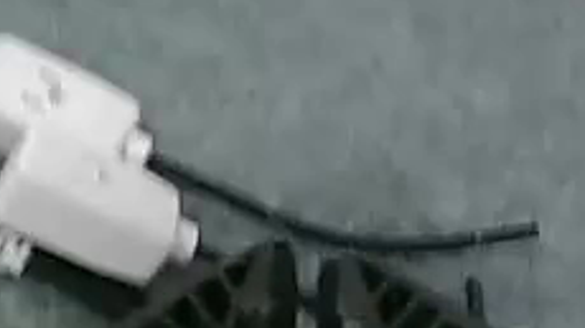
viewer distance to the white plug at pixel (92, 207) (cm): 30.8
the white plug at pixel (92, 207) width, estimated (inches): 1.2
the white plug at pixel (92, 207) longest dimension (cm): 5.7
